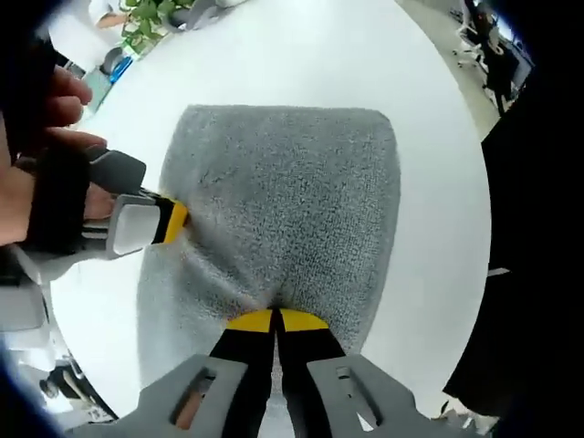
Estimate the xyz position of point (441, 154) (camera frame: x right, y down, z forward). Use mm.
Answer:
(129, -55, 112)

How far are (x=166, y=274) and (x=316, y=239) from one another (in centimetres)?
12.7

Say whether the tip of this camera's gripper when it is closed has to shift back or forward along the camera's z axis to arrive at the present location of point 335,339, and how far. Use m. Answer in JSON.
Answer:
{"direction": "back", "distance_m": 0.053}

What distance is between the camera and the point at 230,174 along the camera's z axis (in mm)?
135

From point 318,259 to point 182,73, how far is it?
1.035ft

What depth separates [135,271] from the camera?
15.8cm

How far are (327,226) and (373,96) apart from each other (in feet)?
0.415

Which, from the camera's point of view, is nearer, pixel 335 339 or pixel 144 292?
pixel 335 339

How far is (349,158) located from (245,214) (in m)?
0.080

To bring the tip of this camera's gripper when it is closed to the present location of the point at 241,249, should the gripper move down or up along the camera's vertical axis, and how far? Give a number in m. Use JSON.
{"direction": "up", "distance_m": 0.032}

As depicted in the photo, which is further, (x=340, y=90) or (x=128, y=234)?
(x=340, y=90)

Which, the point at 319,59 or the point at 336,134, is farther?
the point at 319,59

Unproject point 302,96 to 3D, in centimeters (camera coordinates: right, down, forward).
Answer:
(1.6, -11.1, 14.4)

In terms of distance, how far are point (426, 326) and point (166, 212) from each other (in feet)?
0.623

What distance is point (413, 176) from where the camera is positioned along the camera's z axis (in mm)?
115

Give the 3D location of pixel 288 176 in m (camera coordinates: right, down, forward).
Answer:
(0.003, -0.030, 0.125)

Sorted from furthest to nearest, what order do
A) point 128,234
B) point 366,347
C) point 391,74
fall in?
1. point 391,74
2. point 366,347
3. point 128,234

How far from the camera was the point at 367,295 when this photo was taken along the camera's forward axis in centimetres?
10.6

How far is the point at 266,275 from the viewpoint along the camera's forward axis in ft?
0.390

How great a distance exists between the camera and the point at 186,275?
0.432 feet

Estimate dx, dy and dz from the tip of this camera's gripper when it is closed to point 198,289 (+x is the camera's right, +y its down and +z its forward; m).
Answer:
(-0.061, 0.000, 0.003)

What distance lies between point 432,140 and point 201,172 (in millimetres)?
196

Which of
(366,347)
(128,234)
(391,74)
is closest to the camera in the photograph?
(128,234)

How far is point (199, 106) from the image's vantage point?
0.165 meters

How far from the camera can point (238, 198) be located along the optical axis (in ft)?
0.427

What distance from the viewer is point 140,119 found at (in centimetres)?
20.0

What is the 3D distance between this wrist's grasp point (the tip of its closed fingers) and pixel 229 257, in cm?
4.3
